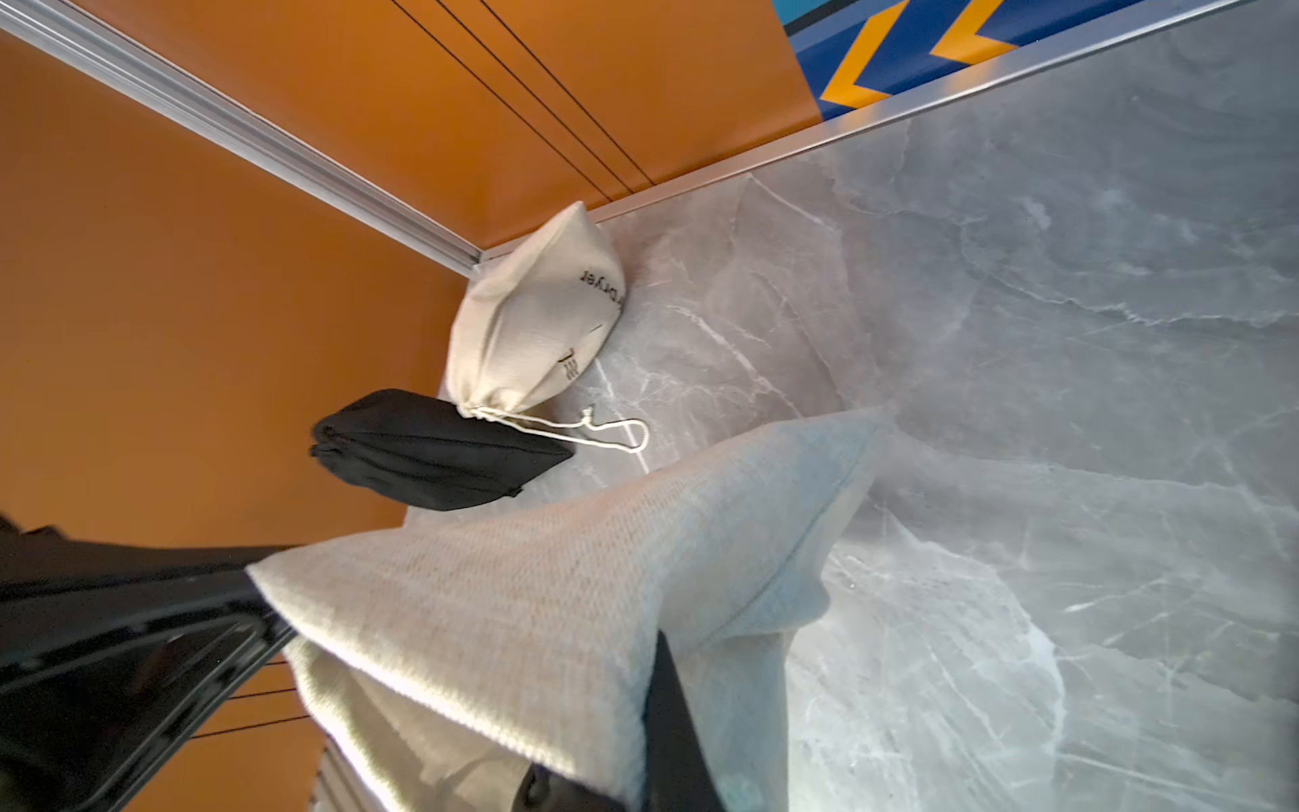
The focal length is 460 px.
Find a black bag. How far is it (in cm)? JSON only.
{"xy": [435, 450], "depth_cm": 42.2}
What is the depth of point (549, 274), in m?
0.410
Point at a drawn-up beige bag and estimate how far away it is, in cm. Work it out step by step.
Pixel: (535, 317)
Opposite edges: (448, 351), (615, 325)
Size in the image = sqrt((615 - 448)^2 + (351 - 325)^2) = 169 px
True size: about 16.4 cm
Distance from the camera = focal length * true size / size in the image = 460 * 16.4 / 169 = 44.6 cm
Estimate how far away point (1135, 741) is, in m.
0.204
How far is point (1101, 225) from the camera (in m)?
0.259
